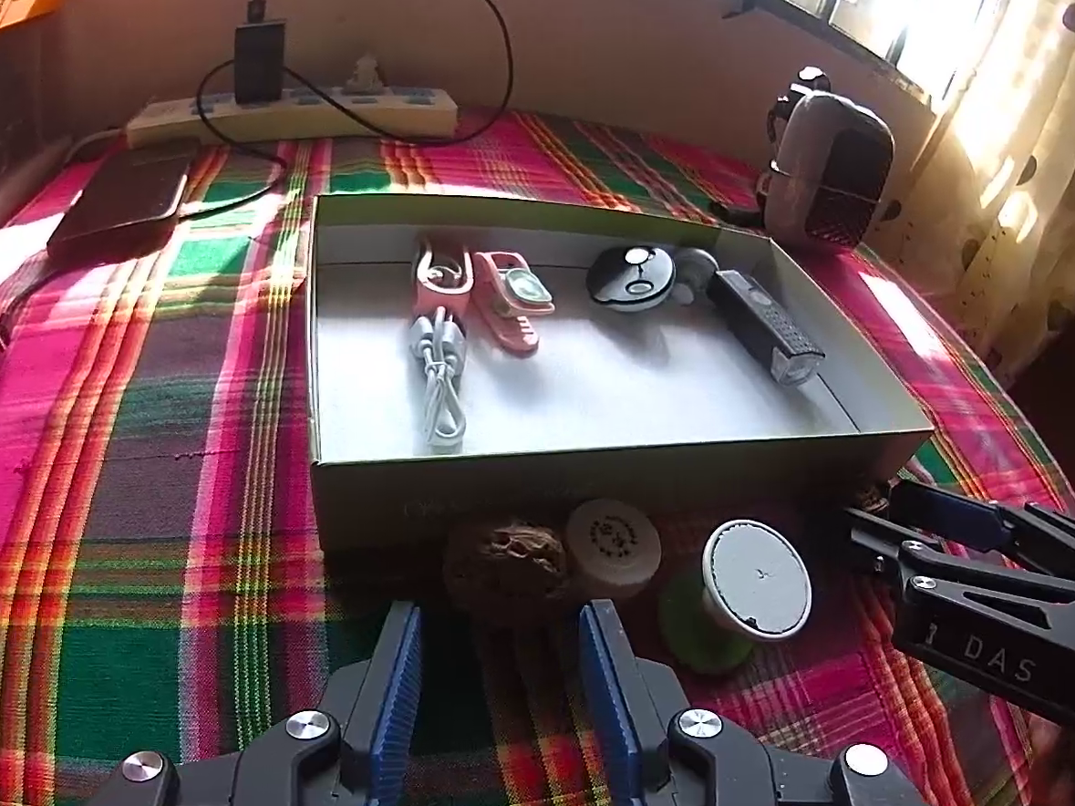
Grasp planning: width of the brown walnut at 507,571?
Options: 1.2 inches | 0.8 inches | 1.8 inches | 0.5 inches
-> 1.2 inches
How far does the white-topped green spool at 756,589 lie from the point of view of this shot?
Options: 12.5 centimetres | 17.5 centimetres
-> 12.5 centimetres
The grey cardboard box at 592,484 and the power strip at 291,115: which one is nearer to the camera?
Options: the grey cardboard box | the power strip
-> the grey cardboard box
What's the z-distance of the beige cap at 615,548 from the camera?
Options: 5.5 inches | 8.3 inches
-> 5.5 inches
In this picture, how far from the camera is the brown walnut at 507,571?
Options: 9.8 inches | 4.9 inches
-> 4.9 inches
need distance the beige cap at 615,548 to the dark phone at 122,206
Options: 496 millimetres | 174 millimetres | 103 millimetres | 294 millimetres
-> 294 millimetres
